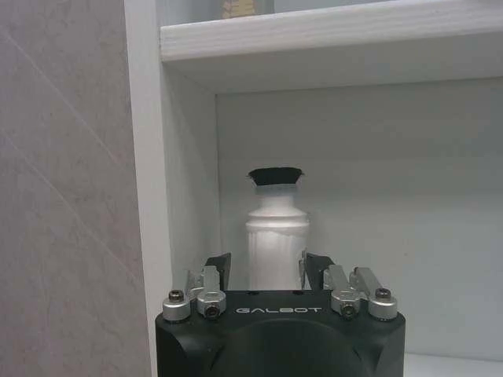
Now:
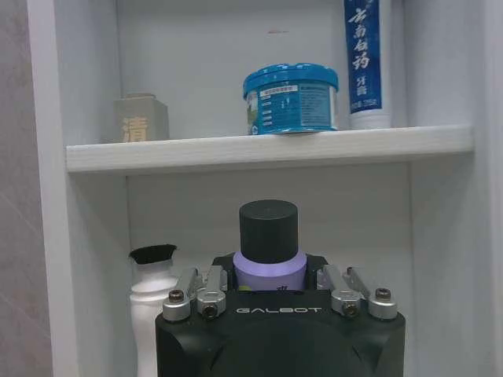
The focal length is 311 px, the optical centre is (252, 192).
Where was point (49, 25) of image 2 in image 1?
out of view
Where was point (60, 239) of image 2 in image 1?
[152, 149]
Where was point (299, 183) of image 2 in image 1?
[441, 104]
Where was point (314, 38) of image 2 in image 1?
out of view
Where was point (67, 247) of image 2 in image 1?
[162, 159]
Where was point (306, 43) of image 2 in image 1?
out of view
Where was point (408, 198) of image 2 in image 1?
out of view
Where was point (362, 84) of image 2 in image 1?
out of view
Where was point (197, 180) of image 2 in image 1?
[303, 100]
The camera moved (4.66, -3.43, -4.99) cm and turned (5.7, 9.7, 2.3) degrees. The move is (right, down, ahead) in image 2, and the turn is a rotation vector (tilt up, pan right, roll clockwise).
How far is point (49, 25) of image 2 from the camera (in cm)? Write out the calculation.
In image 1: out of view, so can't triangulate
Estimated depth ~ 19.1 cm
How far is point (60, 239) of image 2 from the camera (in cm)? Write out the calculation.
In image 1: (152, 149)
Lens distortion: small
Corrected for the turn = (152, 149) rotated by (-5.7, -9.7, -2.3) degrees = (90, 184)
Disparity in y = 184 - 239 = -55 px
Pixels from centre = 184 - 192 = -8 px
Depth = (focal length * move down - pixels from centre * move ahead) / disparity = (311 * (-3.43) - (-8) * (-4.99)) / (-55) = (-1066.73 - 39.92) / (-55) = -1106.65 / (-55) = 20.1 cm
